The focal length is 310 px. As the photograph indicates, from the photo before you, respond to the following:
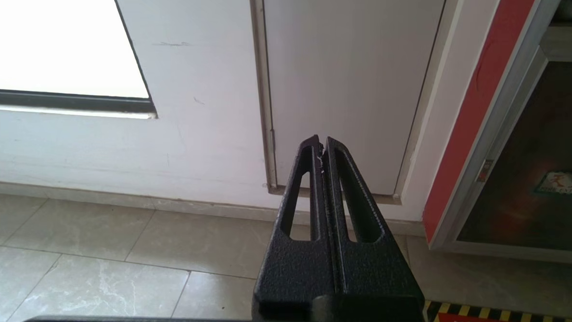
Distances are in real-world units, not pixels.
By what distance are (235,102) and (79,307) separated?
997 mm

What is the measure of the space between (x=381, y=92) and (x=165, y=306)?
3.676 ft

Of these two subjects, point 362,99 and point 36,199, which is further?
point 36,199

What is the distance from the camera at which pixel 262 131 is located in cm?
116.6

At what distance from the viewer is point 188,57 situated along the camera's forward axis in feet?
3.352

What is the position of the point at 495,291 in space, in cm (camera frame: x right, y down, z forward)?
(81.5, 50.7, 119.2)

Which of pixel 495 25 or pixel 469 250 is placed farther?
pixel 469 250

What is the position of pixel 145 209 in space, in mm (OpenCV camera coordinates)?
(-689, 237, 1555)

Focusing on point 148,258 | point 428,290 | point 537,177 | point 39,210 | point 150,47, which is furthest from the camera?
point 39,210

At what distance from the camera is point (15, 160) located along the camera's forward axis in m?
1.514

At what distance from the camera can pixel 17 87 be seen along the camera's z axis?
4.349 ft

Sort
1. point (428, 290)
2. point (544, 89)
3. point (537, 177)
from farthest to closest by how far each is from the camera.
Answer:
point (428, 290)
point (537, 177)
point (544, 89)

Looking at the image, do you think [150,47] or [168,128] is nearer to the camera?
[150,47]

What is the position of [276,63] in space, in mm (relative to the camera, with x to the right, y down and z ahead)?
(-29, -318, 1018)

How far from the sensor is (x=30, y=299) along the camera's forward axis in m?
1.259

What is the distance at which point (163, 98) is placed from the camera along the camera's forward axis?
1.139 metres

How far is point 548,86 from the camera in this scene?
0.723m

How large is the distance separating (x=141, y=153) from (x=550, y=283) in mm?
1737

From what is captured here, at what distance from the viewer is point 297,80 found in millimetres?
1047

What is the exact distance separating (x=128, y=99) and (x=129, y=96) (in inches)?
0.65

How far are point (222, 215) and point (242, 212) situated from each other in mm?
103

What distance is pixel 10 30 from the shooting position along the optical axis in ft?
3.797

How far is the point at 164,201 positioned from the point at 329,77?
985mm
